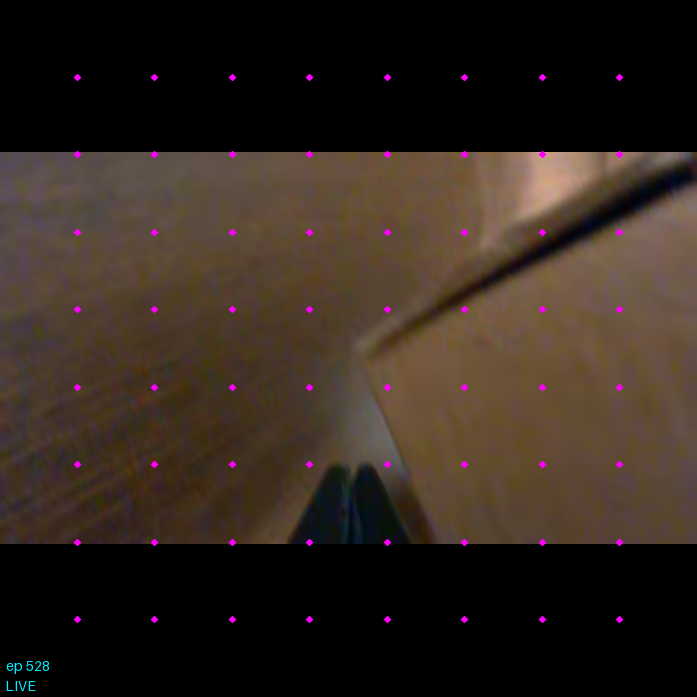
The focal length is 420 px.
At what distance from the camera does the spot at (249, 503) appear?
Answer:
10.1 cm
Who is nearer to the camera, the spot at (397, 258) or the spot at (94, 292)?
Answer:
the spot at (94, 292)
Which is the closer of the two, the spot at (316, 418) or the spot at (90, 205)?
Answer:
the spot at (90, 205)
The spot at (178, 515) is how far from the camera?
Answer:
8.6 cm
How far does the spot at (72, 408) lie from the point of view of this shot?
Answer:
7.0 cm
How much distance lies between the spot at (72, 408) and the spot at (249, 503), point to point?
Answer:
4.7 cm
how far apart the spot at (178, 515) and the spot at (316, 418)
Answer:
4.4 cm
